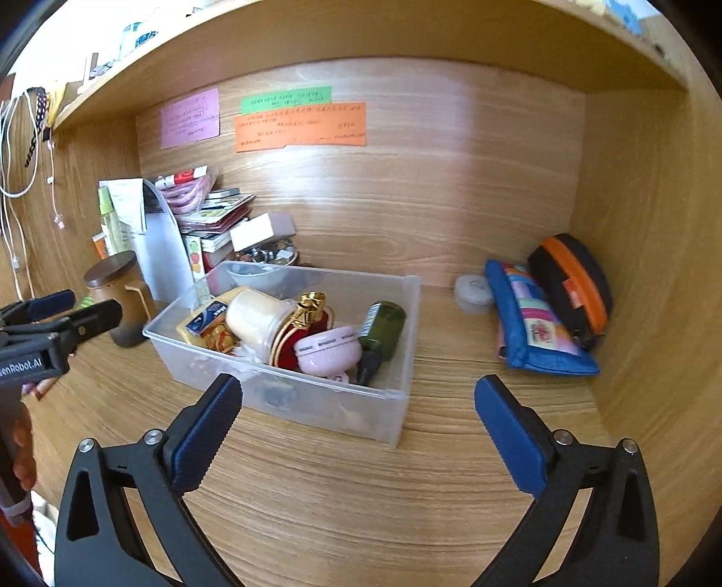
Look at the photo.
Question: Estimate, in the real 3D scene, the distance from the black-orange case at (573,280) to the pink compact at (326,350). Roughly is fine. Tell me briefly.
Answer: Just about 27 centimetres.

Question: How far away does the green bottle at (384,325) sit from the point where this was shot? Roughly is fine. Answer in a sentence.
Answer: The green bottle at (384,325) sits about 28 centimetres away.

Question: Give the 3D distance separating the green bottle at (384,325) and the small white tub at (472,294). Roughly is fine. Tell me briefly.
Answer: Close to 17 centimetres.

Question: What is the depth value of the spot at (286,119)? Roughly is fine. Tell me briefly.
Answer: Depth: 33 centimetres.

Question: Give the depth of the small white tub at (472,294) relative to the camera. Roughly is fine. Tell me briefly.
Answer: Estimated at 37 centimetres.

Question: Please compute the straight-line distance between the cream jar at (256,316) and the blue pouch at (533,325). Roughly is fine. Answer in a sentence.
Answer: They're about 28 centimetres apart.

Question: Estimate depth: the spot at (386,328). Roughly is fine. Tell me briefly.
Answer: Estimated at 27 centimetres.

